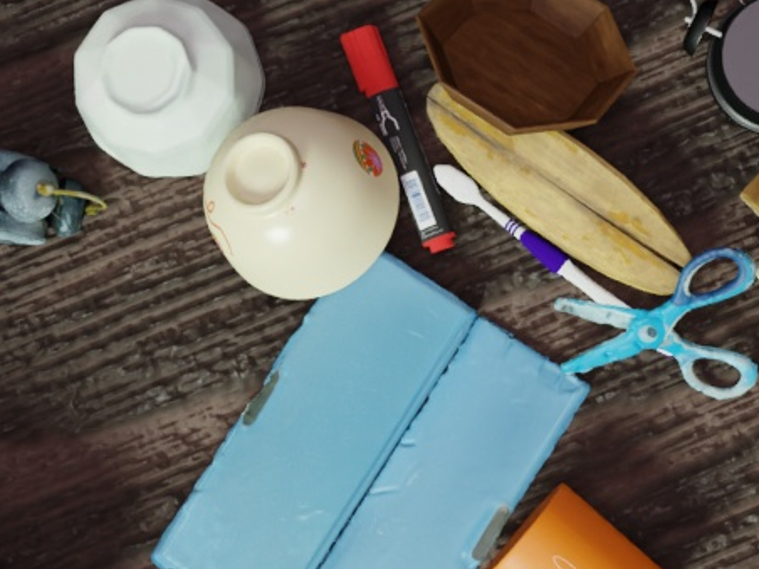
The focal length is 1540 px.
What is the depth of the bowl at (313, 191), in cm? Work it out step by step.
Edges: (201, 199), (401, 199)
Actual size across the view: about 11.7 cm
Size in the image = 401 - 201 = 200 px
Depth = focal length * actual size / size in the image = 1540 * 11.7 / 200 = 90.1 cm
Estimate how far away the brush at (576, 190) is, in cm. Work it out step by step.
Edges: (428, 95), (679, 271)
Actual size across the view: about 18.6 cm
Size in the image = sqrt((679 - 428)^2 + (271 - 95)^2) = 307 px
Depth = focal length * actual size / size in the image = 1540 * 18.6 / 307 = 93.3 cm
